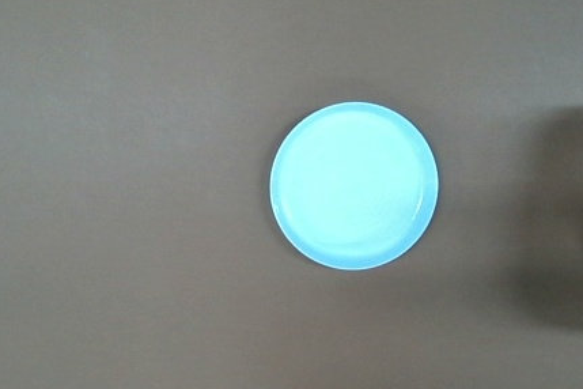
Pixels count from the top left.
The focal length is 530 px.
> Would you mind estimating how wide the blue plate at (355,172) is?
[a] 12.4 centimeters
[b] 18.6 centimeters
b
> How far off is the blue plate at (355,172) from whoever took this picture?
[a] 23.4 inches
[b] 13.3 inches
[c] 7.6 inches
a
